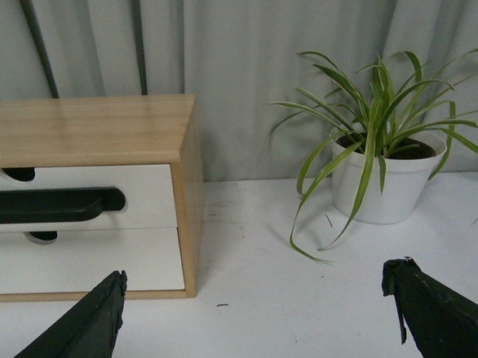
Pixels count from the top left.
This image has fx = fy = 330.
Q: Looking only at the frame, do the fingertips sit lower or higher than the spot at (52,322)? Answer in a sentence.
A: The fingertips are higher in the frame.
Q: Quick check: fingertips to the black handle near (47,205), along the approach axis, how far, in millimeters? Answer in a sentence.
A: Ignoring sideways offset, the black handle near (47,205) is ahead of the fingertips along the gripper's axis by 207 millimeters.
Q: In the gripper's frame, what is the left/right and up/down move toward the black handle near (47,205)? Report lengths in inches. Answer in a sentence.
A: The alignment correction needed for the black handle near (47,205) in the gripper frame is 7.2 inches left and 4.0 inches down.
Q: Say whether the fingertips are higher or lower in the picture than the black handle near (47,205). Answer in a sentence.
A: The fingertips are lower in the picture.
